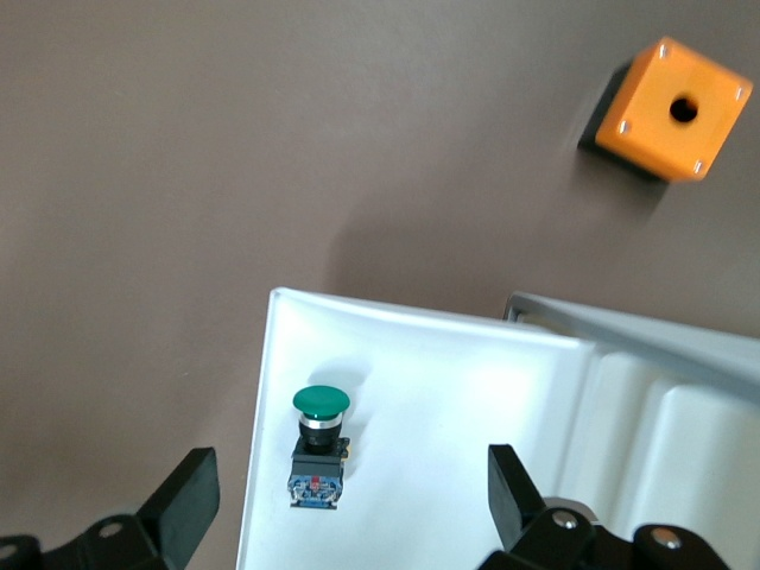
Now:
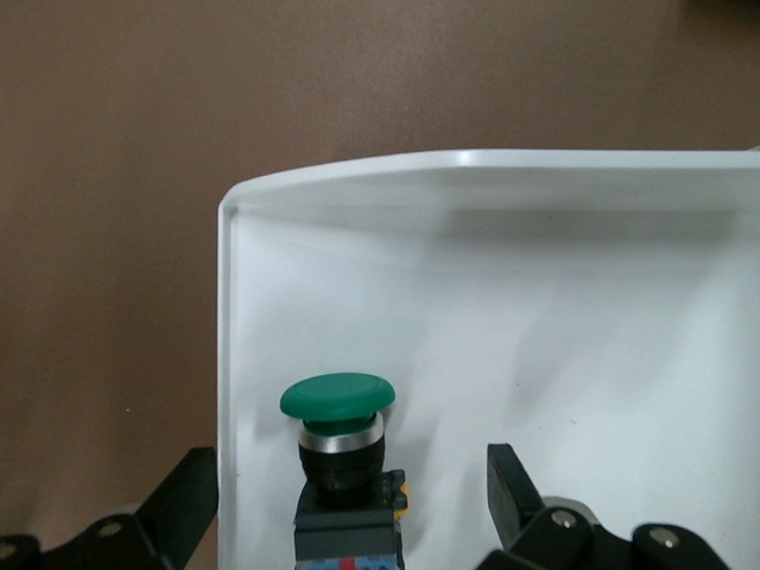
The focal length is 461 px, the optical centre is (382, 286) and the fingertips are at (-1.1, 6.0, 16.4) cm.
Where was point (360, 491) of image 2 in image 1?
[326, 447]
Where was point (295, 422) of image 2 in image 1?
[298, 410]
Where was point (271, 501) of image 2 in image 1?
[280, 444]
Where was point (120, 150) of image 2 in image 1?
[199, 212]
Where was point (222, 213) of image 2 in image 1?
[273, 294]
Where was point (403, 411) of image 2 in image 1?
[353, 408]
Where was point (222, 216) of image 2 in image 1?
[273, 298]
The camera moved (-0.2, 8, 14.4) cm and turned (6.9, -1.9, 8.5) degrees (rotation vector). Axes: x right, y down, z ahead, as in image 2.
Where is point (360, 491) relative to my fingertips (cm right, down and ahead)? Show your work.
Same point in image 1: (326, 447)
Lens distortion: small
Corrected for the turn = (326, 447) rotated by (-6.9, 1.9, -8.5) degrees = (369, 517)
Parallax in y = 517 - 491 = 26 px
Pixels from centre = 517 - 286 = 231 px
Depth = (focal length × move down - pixels from centre × move ahead) / parallax = (461 × 8 - 231 × 14.4) / 26 = (3688 - 3326.4) / 26 = 361.6 / 26 = 13.9 cm
Right of the camera = (x - centre x) × depth / focal length = (360 - 382) × 13.9 / 461 = -0.7 cm
Down from the camera = (y - centre y) × depth / focal length = (491 - 286) × 13.9 / 461 = 6.2 cm
From the fingertips = (right, down, depth) - fingertips = (-0.7, 6.2, 13.9) - (-1.1, 6.0, 16.4) = (0.4, 0.2, -2.5) cm
Between the fingers? maybe
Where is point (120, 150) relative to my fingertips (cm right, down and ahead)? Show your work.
Same point in image 1: (199, 212)
Lens distortion: small
Corrected for the turn = (199, 212) rotated by (-6.9, 1.9, -8.5) degrees = (213, 295)
Parallax in y = 295 - 150 = 145 px
Pixels from centre = 295 - 286 = 9 px
Depth = (focal length × move down - pixels from centre × move ahead) / parallax = (461 × 8 - 9 × 14.4) / 145 = (3688 - 129.6) / 145 = 3558.4 / 145 = 24.5 cm
Right of the camera ≈ -14.1 cm
Down from the camera ≈ -7.4 cm
From the fingertips = (right, down, depth) - fingertips = (-14.1, -7.4, 24.5) - (-1.1, 6.0, 16.4) = (-13.0, -13.4, 8.1) cm
Between the fingers? no
